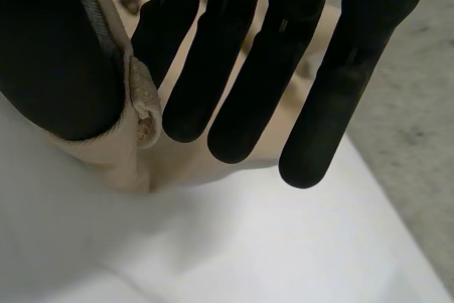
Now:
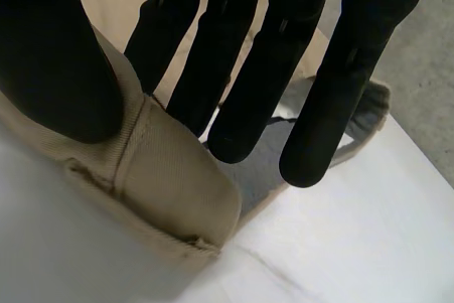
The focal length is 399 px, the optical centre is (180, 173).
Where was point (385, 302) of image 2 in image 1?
out of view
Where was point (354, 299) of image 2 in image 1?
out of view
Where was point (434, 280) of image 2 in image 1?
[360, 297]
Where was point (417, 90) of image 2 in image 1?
hidden
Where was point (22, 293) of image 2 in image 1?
out of view
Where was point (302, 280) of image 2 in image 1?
out of view
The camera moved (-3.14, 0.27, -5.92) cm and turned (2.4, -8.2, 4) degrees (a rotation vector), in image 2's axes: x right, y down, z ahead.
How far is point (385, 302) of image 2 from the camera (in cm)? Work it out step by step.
Same point in image 1: out of view, so can't triangulate
Depth ≈ 24.0 cm
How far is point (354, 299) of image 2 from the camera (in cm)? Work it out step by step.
Same point in image 1: out of view, so can't triangulate
Depth ≈ 22.3 cm
